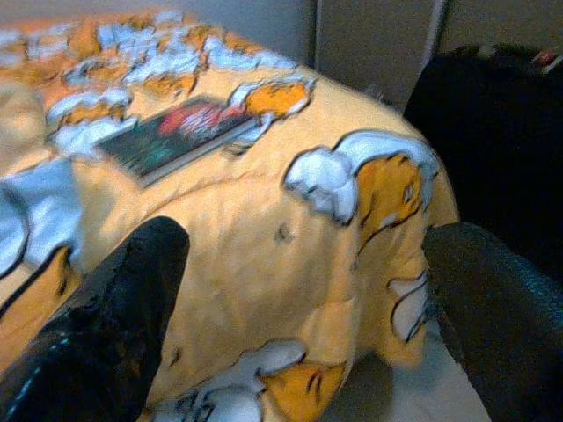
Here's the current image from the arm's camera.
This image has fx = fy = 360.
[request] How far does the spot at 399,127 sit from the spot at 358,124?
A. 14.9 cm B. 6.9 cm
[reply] B
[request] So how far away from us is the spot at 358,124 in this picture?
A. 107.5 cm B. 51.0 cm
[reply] B
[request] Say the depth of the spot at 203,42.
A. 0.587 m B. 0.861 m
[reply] B
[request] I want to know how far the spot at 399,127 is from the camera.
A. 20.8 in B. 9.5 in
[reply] A
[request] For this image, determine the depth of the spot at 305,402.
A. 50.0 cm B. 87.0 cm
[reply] A
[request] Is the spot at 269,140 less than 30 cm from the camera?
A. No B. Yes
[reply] A
